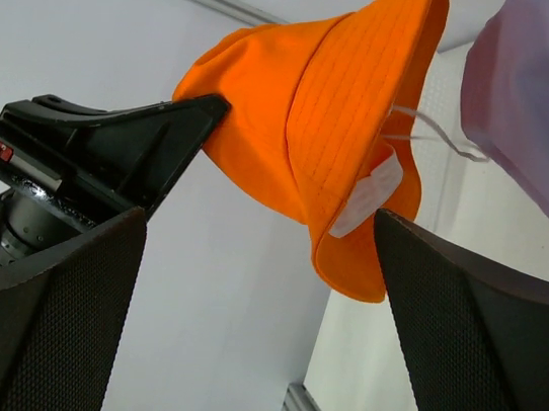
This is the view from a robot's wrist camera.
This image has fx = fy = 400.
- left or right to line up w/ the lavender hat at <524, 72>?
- Right
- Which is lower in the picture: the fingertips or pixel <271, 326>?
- Pixel <271, 326>
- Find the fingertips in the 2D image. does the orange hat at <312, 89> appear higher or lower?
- Higher
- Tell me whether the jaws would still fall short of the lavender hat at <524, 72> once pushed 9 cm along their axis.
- No
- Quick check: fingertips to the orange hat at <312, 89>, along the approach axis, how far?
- 6.4 cm
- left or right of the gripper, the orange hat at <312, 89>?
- Right
